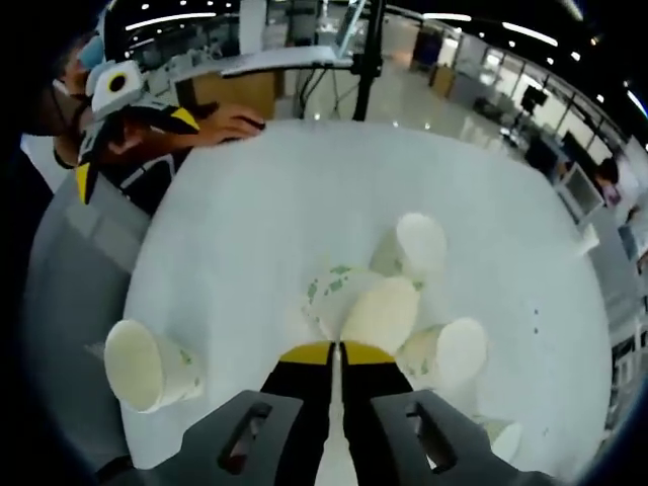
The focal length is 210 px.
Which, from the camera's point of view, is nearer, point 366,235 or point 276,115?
point 366,235

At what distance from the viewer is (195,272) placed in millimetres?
217

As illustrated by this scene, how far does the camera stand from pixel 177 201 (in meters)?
0.27

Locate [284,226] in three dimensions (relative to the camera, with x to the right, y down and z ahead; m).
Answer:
(-0.064, -0.026, 0.265)

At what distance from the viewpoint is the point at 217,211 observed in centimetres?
26.9

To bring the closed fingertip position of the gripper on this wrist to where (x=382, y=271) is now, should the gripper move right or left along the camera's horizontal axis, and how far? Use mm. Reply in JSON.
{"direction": "right", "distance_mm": 34}

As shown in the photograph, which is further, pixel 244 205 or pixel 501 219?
pixel 501 219

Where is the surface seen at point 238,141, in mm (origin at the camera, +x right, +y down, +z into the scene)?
(-197, -216, 370)

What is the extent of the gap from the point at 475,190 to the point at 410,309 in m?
0.35

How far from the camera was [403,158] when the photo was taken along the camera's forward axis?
0.38 metres

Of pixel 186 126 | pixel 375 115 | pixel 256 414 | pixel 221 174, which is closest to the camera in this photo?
pixel 256 414

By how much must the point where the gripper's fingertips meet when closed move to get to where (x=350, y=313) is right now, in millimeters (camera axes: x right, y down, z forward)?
(-1, -12, 7)

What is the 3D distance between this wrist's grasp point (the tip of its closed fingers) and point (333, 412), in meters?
0.10

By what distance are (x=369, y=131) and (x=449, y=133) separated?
9.452 feet

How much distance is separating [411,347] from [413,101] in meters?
4.02

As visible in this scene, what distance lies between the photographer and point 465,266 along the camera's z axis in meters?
0.26

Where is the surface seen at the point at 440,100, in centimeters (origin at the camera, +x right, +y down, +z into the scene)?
(220.7, -304.9, 331.7)

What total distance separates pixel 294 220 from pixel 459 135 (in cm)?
331.6

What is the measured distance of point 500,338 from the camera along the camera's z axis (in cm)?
20.4

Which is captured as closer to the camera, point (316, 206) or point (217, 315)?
point (217, 315)

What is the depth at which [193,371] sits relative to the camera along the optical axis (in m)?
0.14

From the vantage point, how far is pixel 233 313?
200mm

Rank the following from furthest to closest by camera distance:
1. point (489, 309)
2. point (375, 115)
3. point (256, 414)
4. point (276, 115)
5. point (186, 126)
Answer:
1. point (375, 115)
2. point (276, 115)
3. point (489, 309)
4. point (186, 126)
5. point (256, 414)

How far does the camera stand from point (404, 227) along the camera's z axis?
174 mm

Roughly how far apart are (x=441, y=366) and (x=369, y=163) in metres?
0.33

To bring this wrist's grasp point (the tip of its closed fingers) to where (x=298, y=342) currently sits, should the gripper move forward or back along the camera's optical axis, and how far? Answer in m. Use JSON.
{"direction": "forward", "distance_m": 0.065}

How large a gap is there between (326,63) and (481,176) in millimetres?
414
